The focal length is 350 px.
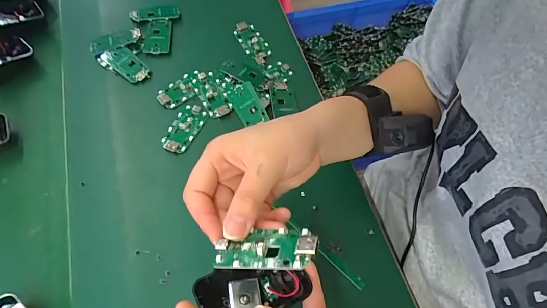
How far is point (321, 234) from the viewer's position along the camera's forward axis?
0.35m

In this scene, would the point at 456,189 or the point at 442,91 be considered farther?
the point at 442,91

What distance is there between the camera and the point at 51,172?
1.200 feet

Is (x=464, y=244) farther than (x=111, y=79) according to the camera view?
No

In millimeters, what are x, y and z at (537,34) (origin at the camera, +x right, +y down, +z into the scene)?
(157, -71, 206)

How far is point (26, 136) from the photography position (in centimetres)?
38.8

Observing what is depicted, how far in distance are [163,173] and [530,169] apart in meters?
0.31

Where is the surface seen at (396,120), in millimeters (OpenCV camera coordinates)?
(108, -29, 303)

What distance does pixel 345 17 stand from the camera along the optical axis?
873 mm

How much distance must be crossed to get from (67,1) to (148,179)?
0.35 meters

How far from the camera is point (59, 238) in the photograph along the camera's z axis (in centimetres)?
34.1

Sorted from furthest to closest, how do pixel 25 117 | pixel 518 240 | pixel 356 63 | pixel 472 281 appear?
pixel 356 63 → pixel 25 117 → pixel 472 281 → pixel 518 240

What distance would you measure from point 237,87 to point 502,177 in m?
0.28

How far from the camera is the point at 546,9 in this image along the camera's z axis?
201 millimetres

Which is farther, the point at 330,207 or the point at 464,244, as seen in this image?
the point at 330,207

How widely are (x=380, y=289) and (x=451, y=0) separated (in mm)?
271

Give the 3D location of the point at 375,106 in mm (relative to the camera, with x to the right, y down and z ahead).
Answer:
(95, -44, 323)

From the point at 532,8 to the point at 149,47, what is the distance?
0.40 metres

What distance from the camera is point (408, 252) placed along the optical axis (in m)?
0.37

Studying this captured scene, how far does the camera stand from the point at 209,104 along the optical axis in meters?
0.41

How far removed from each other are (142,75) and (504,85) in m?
0.37

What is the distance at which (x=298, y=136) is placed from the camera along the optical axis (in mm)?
257

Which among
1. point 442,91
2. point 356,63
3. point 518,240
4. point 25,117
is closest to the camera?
point 518,240
